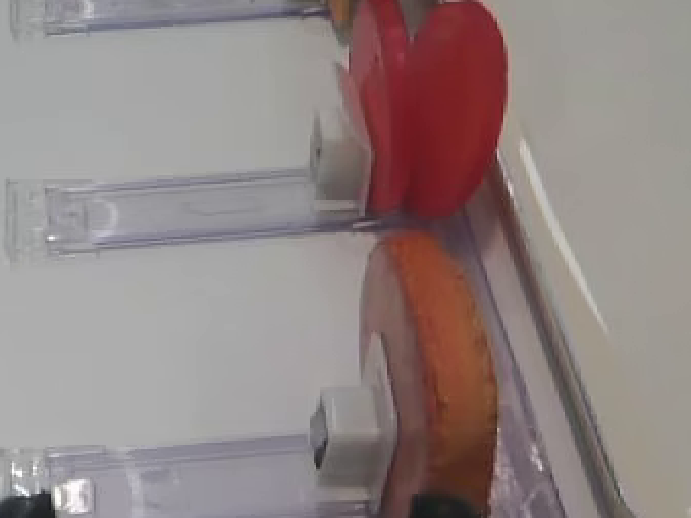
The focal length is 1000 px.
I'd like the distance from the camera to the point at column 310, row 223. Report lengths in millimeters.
416

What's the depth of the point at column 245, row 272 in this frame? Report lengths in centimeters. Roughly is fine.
40

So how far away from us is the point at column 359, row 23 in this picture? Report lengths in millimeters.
405

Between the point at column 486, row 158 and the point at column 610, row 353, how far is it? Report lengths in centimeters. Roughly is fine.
9

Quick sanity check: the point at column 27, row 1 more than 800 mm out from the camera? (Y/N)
N

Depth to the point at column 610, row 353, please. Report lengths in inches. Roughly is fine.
15

